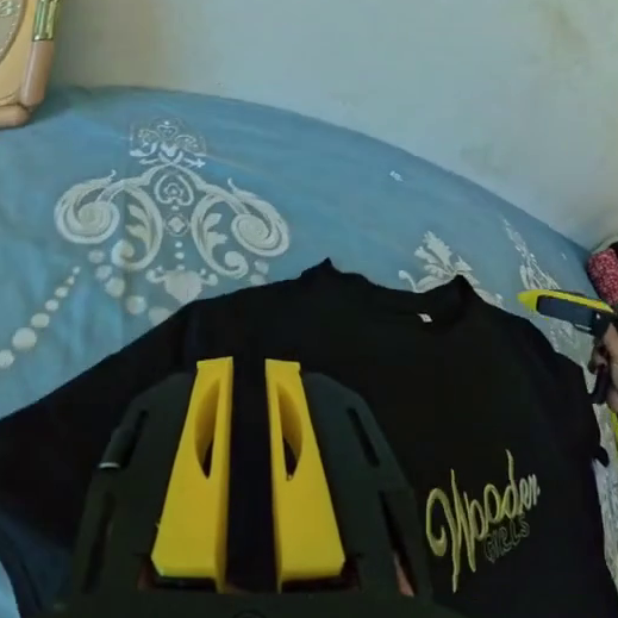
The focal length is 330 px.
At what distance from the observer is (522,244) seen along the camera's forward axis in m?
0.781

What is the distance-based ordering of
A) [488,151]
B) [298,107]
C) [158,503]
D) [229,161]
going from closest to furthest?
[158,503], [229,161], [298,107], [488,151]

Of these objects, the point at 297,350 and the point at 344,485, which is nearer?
the point at 344,485

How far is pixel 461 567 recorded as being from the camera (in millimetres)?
236

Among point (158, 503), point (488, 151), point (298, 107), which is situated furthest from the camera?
point (488, 151)

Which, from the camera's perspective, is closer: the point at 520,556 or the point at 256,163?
the point at 520,556

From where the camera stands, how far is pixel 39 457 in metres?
0.149

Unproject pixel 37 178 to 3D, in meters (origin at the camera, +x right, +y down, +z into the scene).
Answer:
(-0.291, -0.165, 0.282)

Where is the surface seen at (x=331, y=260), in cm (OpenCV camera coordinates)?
(2.6, -5.6, 38.7)

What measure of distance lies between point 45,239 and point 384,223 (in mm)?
429

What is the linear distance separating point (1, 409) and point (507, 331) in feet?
2.025

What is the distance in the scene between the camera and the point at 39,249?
239 mm

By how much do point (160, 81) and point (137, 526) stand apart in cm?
66.3

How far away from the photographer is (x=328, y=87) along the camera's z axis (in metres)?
0.586

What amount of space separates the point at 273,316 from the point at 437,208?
46.9 cm

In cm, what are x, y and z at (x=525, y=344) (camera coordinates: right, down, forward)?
(35.8, 4.2, 49.1)

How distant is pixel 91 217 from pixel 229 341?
7.64 inches

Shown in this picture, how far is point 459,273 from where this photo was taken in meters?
0.513

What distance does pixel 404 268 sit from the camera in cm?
44.4

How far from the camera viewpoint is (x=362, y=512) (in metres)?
0.066

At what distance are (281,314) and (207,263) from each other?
8.7 cm

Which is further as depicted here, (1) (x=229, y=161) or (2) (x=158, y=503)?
(1) (x=229, y=161)

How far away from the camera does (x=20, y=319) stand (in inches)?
7.82
